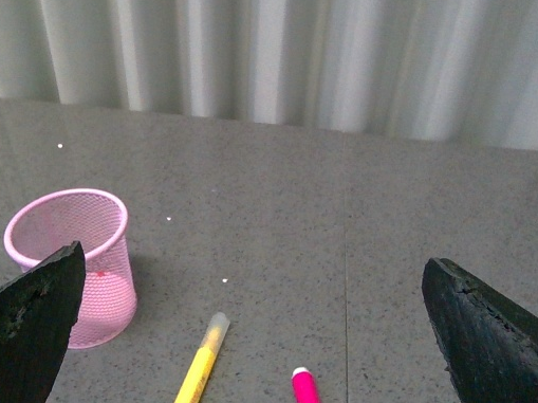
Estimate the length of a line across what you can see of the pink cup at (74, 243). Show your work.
Physical size ~ 12.4 cm
Opposite edges: (44, 196), (127, 323)
Apparent size = sqrt((127 - 44)**2 + (323 - 196)**2) = 152 px
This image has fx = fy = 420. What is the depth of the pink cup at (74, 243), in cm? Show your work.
Distance from the camera = focal length * physical size / apparent size = 420 * 12.4 / 152 = 34.3 cm
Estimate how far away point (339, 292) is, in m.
0.38
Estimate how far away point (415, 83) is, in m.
0.62
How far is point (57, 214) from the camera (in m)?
0.35
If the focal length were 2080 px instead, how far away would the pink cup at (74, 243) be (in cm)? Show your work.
Distance from the camera = focal length * physical size / apparent size = 2080 * 12.4 / 152 = 169.7 cm
